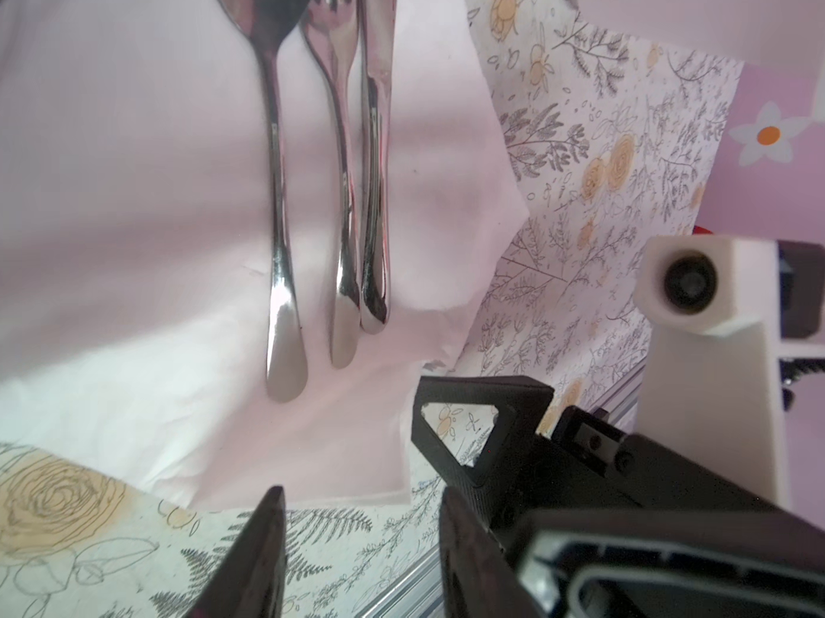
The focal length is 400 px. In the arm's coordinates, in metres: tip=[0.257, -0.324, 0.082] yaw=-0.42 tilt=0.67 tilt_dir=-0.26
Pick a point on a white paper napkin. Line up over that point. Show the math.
White paper napkin: at (44, 217)
Going straight down, the gripper lands at: (243, 371)
Offset right in the image ≈ -0.044 m
Offset up in the image ≈ 0.060 m
Image right, in the arm's axes = (cos(yaw), sin(yaw)) = (cos(-0.42), sin(-0.42)) = (0.913, -0.408)
Image up, in the arm's axes = (-sin(yaw), cos(yaw)) = (0.408, 0.913)
Move = offset right · image right + offset up · image up = -0.044 · (0.913, -0.408) + 0.060 · (0.408, 0.913) = (-0.016, 0.073) m
New position = tip + move = (0.257, -0.324) + (-0.016, 0.073) = (0.241, -0.251) m
Distance to move = √((-0.016)² + 0.073²) = 0.075 m
Already lined up (within 0.02 m)? 0.075 ≥ 0.02, so no
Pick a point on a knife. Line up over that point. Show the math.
Knife: at (376, 237)
Going straight down, the gripper lands at: (243, 371)
Offset right in the image ≈ 0.059 m
Offset up in the image ≈ 0.037 m
Image right, in the arm's axes = (cos(yaw), sin(yaw)) = (cos(-0.42), sin(-0.42)) = (0.913, -0.408)
Image up, in the arm's axes = (-sin(yaw), cos(yaw)) = (0.408, 0.913)
Move = offset right · image right + offset up · image up = 0.059 · (0.913, -0.408) + 0.037 · (0.408, 0.913) = (0.069, 0.010) m
New position = tip + move = (0.257, -0.324) + (0.069, 0.010) = (0.326, -0.314) m
Distance to move = √(0.069² + 0.010²) = 0.070 m
Already lined up (within 0.02 m)? 0.070 ≥ 0.02, so no
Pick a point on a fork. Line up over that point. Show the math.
Fork: at (332, 13)
Going straight down, the gripper lands at: (243, 371)
Offset right in the image ≈ 0.040 m
Offset up in the image ≈ 0.110 m
Image right, in the arm's axes = (cos(yaw), sin(yaw)) = (cos(-0.42), sin(-0.42)) = (0.913, -0.408)
Image up, in the arm's axes = (-sin(yaw), cos(yaw)) = (0.408, 0.913)
Move = offset right · image right + offset up · image up = 0.040 · (0.913, -0.408) + 0.110 · (0.408, 0.913) = (0.081, 0.084) m
New position = tip + move = (0.257, -0.324) + (0.081, 0.084) = (0.338, -0.240) m
Distance to move = √(0.081² + 0.084²) = 0.117 m
Already lined up (within 0.02 m)? 0.117 ≥ 0.02, so no
